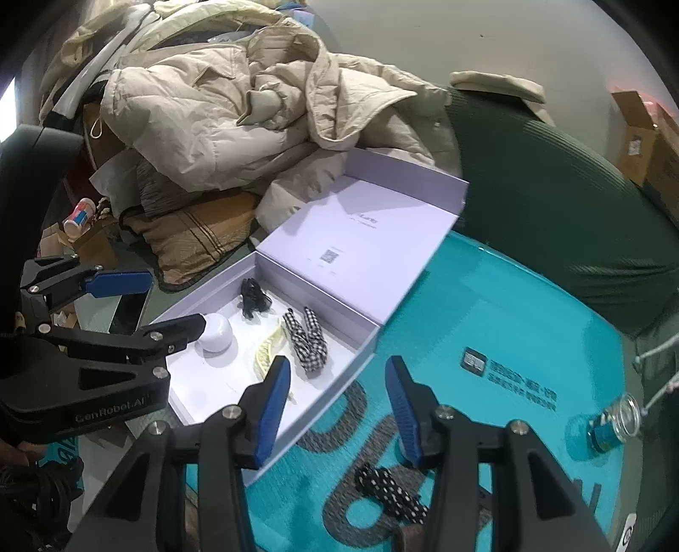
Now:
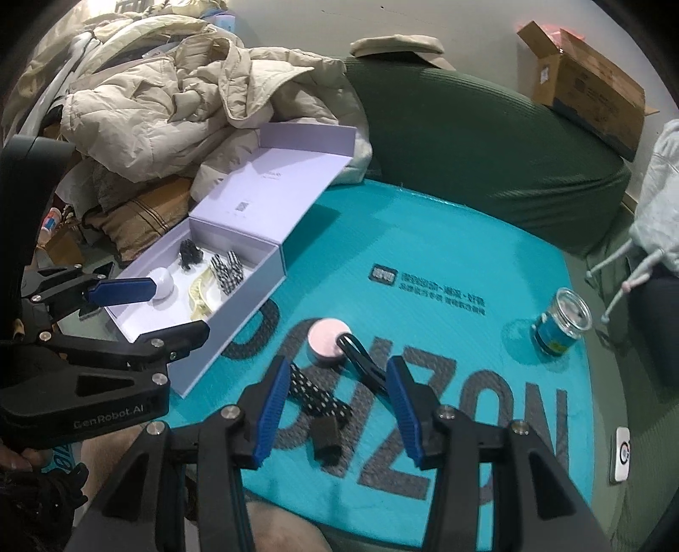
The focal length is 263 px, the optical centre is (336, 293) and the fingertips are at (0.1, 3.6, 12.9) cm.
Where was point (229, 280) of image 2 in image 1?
[311, 354]
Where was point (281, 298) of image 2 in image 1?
[369, 381]
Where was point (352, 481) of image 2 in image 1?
out of view
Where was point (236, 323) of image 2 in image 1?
[317, 409]
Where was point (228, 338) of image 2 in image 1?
[306, 425]
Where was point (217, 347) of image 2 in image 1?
[292, 435]
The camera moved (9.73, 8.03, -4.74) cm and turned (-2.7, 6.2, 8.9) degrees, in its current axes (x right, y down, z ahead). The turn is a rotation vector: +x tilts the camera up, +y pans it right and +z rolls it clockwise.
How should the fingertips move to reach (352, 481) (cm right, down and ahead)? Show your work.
Match in image 1: out of view, so can't triangulate
Depth by eye ≈ 20.8 cm
Right of the camera ≈ 1.6 cm
Down from the camera ≈ 18.3 cm
Offset = (right, down, depth) - fingertips = (1.6, 18.3, 20.8) - (0.1, 3.6, 12.9) = (1.5, 14.7, 7.9) cm
Between the fingers? no
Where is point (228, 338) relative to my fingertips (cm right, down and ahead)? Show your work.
Match in image 1: (306, 425)
Lens distortion: too large to triangulate
Depth by eye ≈ 30.7 cm
Right of the camera ≈ -13.7 cm
Down from the camera ≈ 5.6 cm
Offset = (right, down, depth) - fingertips = (-13.7, 5.6, 30.7) - (0.1, 3.6, 12.9) = (-13.8, 2.0, 17.8) cm
Between the fingers? no
